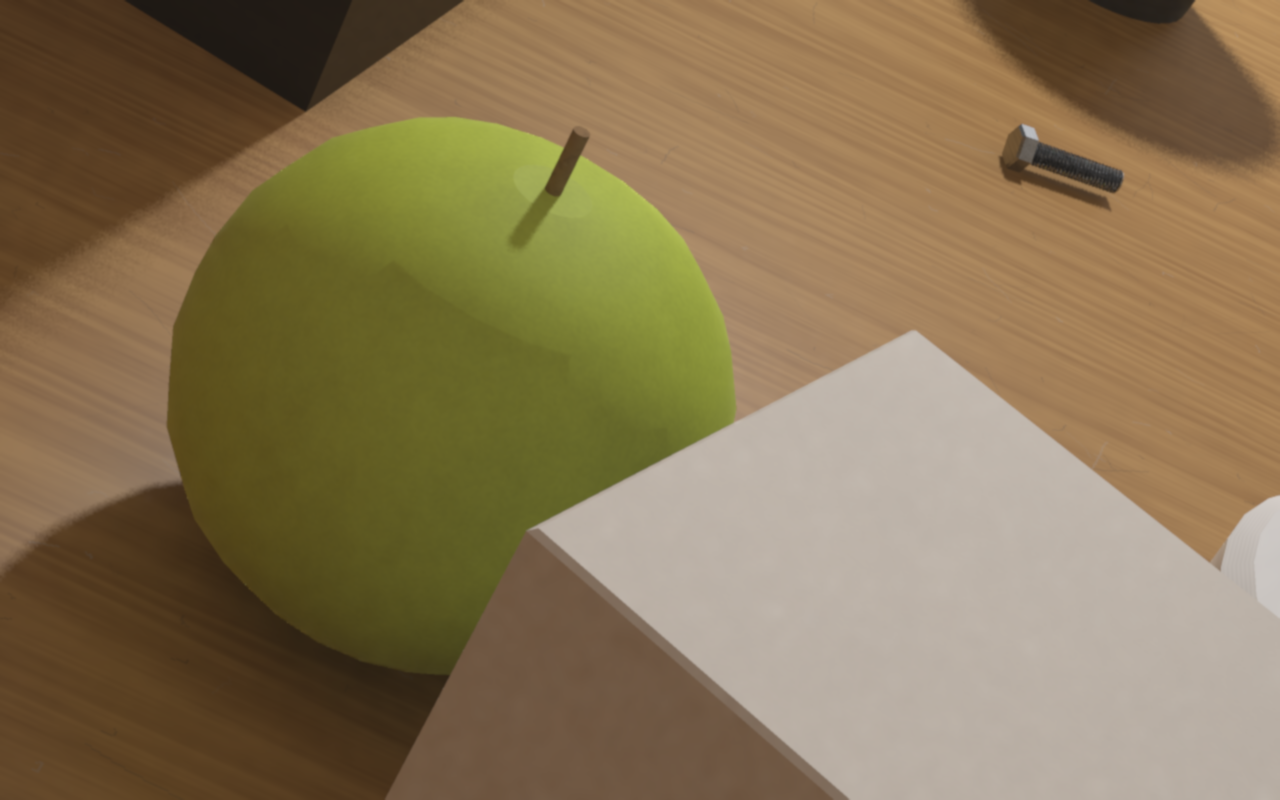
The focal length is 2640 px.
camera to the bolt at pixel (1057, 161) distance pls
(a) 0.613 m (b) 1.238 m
a
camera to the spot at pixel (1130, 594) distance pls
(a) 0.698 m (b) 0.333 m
b
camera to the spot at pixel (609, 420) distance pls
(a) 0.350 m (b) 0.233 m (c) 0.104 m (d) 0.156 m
a
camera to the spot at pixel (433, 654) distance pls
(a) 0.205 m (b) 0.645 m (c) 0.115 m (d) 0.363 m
d
